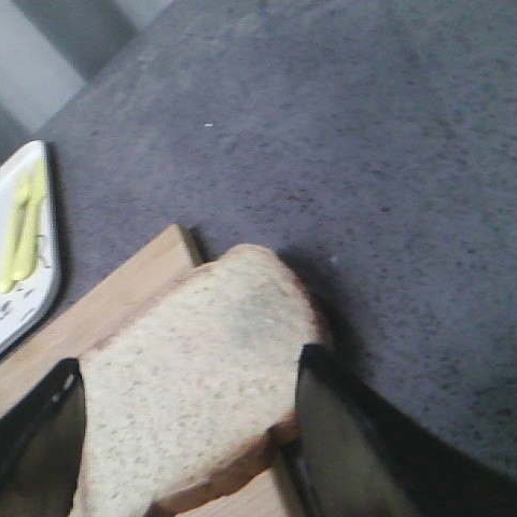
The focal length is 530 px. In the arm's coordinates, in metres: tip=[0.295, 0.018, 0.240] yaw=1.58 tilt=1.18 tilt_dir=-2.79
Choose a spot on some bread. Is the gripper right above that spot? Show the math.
Bread: at (191, 387)
Going straight down, the gripper lands at: (428, 509)
Error right in the picture ≈ -0.078 m
Error up in the picture ≈ 0.058 m
Picture right, in the arm's axes = (cos(yaw), sin(yaw)) = (cos(1.58), sin(1.58)) = (-0.009, 1.000)
Picture up, in the arm's axes = (-sin(yaw), cos(yaw)) = (-1.000, -0.009)
Move = error right · picture right + error up · picture up = -0.078 · (-0.009, 1.000) + 0.058 · (-1.000, -0.009) = (-0.057, -0.079) m
Goal = tip + move = (0.295, 0.018) + (-0.057, -0.079) = (0.238, -0.061) m
Length of the move = √((-0.057)² + (-0.079)²) = 0.097 m
Lined up (within 0.02 m)? 0.097 ≥ 0.02, so no
